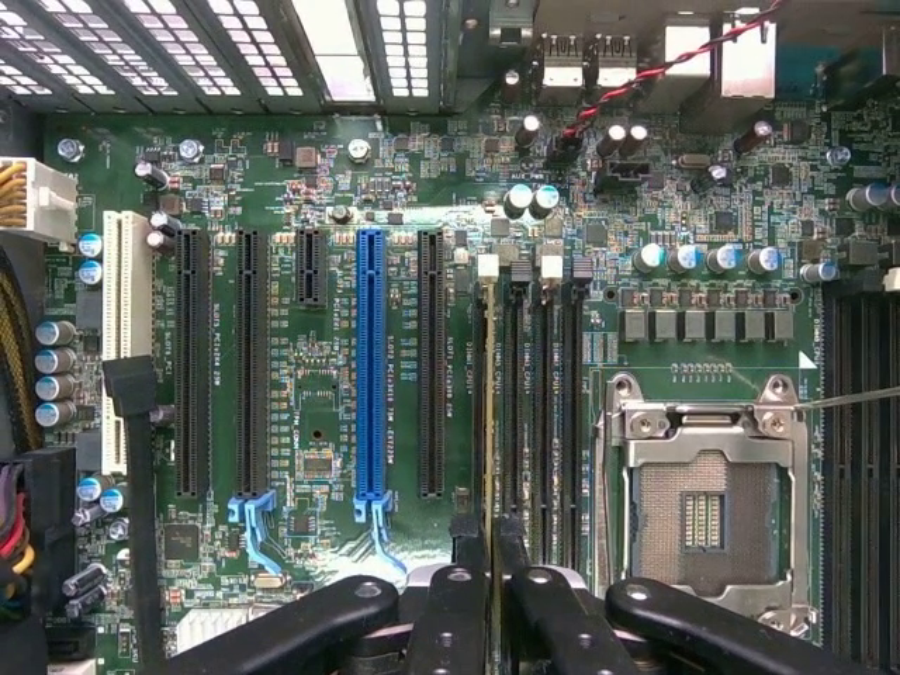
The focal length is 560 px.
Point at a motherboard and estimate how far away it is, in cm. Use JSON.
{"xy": [408, 324], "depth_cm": 19.3}
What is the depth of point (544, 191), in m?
0.19
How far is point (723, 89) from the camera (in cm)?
16.7
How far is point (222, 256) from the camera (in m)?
0.19
